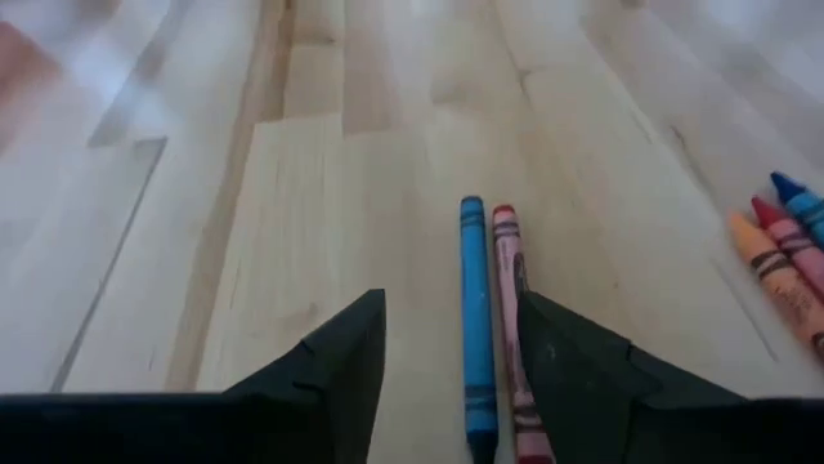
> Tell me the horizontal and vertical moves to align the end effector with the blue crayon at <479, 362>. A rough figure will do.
right: 7 millimetres; down: 16 millimetres
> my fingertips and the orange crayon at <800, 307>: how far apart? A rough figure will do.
approx. 98 millimetres
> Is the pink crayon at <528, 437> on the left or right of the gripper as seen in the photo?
right
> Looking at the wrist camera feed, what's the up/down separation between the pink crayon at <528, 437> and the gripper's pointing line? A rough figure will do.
down: 26 millimetres
